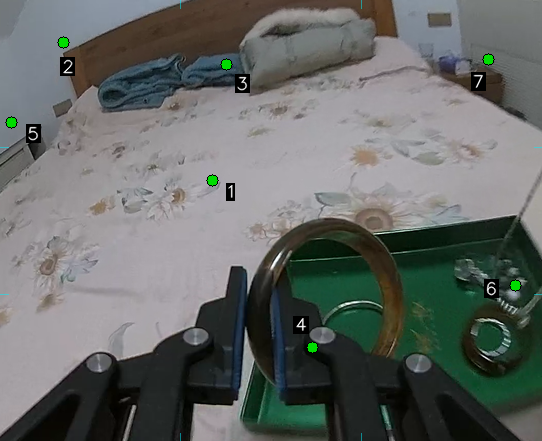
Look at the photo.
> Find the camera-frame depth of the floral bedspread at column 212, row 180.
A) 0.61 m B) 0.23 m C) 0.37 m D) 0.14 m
A) 0.61 m
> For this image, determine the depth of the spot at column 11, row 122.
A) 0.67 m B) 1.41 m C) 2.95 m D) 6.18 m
B) 1.41 m
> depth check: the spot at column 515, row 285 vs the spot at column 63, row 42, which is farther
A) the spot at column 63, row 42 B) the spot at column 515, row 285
A) the spot at column 63, row 42
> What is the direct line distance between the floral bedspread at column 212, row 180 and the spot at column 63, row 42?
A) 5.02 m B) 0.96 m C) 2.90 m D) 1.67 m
D) 1.67 m
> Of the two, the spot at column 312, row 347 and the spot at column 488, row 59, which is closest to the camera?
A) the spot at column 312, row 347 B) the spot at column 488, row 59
A) the spot at column 312, row 347
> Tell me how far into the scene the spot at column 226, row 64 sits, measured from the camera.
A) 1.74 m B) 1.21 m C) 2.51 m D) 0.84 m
B) 1.21 m
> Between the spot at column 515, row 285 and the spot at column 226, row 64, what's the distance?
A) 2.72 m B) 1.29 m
B) 1.29 m
